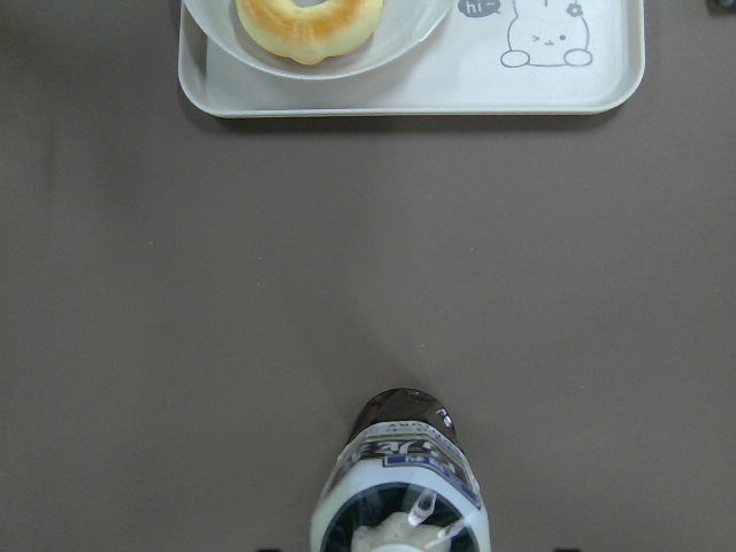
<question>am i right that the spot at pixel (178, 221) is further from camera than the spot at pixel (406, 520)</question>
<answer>Yep</answer>
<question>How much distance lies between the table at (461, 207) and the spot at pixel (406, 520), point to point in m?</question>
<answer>0.230 m</answer>
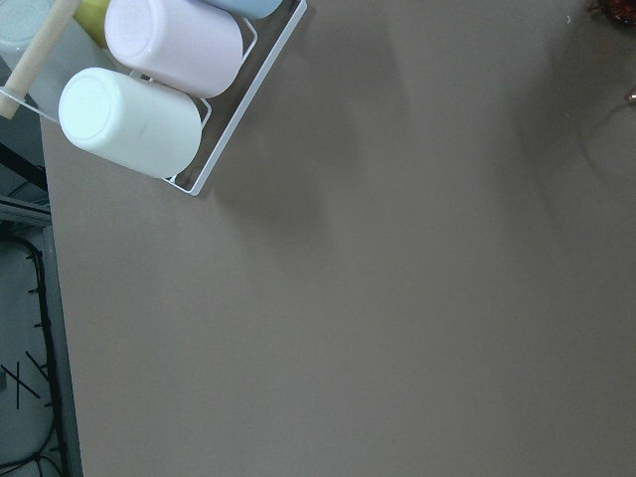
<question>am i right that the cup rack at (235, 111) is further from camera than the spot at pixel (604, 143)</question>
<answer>Yep</answer>
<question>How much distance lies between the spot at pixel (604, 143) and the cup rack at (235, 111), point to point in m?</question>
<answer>0.340 m</answer>
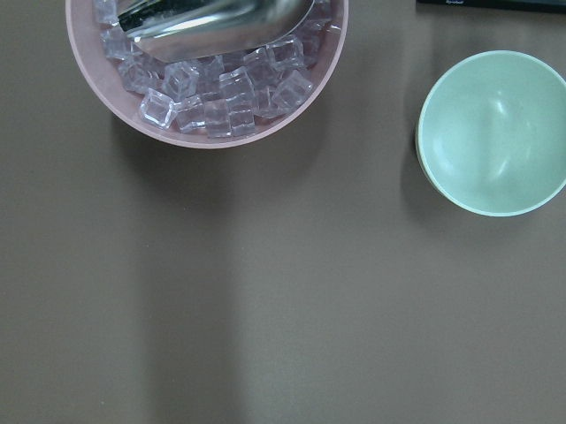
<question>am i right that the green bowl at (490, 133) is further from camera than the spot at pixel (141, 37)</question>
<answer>Yep</answer>
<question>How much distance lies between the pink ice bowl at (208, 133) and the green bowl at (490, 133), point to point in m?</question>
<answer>0.262 m</answer>
